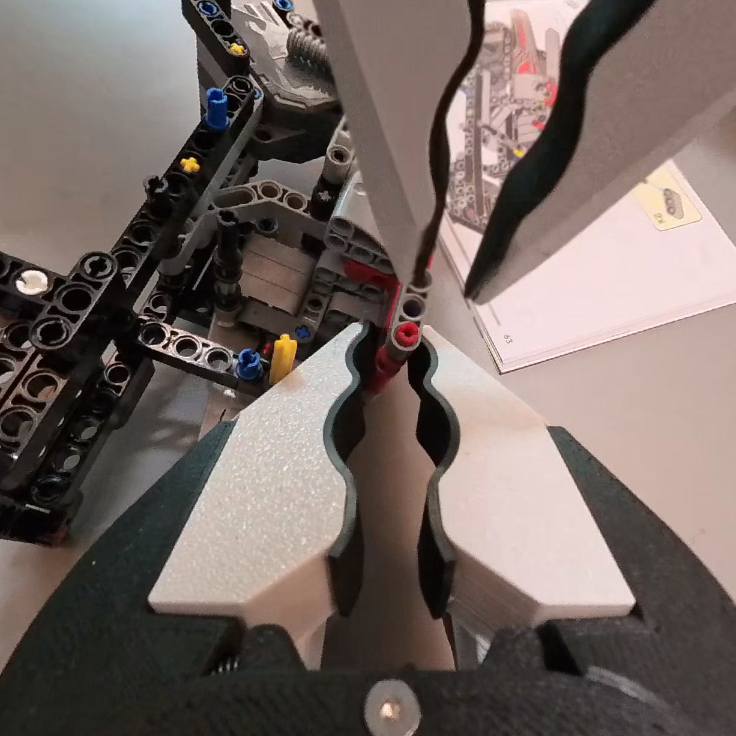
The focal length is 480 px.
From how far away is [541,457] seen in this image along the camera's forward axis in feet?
0.28

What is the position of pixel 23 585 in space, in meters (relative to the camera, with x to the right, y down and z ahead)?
(-0.094, 0.060, 0.136)

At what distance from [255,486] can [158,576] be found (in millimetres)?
19

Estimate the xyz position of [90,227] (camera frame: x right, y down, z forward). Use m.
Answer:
(-0.101, -0.051, 0.183)

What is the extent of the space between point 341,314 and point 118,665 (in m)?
0.11

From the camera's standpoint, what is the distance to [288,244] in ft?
0.53

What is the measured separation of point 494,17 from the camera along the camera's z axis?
0.781 feet

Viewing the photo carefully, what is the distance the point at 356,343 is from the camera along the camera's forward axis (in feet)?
0.39

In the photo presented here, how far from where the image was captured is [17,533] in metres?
0.11

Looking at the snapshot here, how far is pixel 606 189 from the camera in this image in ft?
0.24

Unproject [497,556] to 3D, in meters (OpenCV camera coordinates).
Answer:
(0.019, 0.027, 0.068)

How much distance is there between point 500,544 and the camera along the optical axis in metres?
0.07

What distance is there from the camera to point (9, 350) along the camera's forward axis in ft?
0.32

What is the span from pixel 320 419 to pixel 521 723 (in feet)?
0.20

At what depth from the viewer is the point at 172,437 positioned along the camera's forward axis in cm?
15.5
